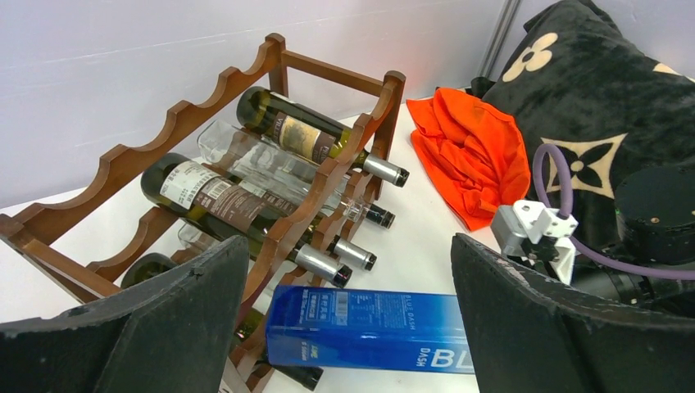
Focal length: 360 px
With the gripper as reference, the rack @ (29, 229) sits to the left.
In this image, the dark green wine bottle @ (182, 186) sits on the gripper's left.
Along the gripper's pointing direction, the dark green wine bottle @ (182, 186) lies ahead of the fingertips by 0.208 m.
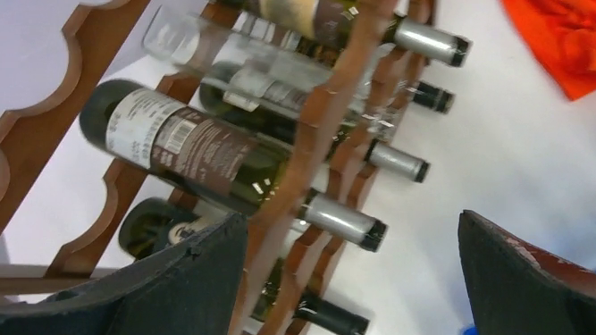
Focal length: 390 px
With the gripper as reference, the rack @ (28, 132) sits to the left.
In this image, the dark green wine bottle @ (238, 109) sits on the gripper's left.
Along the gripper's pointing direction, the rack lies ahead of the fingertips by 0.120 m.
